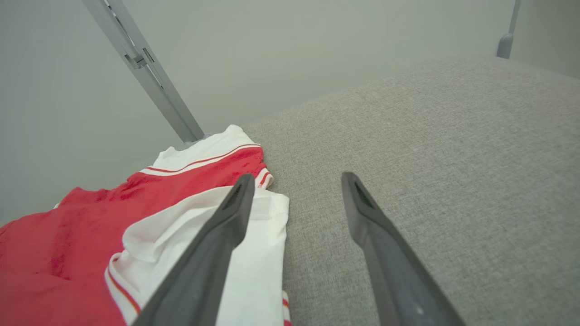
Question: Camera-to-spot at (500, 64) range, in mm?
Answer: 284 mm

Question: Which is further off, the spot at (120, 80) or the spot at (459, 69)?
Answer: The spot at (120, 80)

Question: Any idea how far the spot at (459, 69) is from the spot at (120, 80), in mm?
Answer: 721 mm

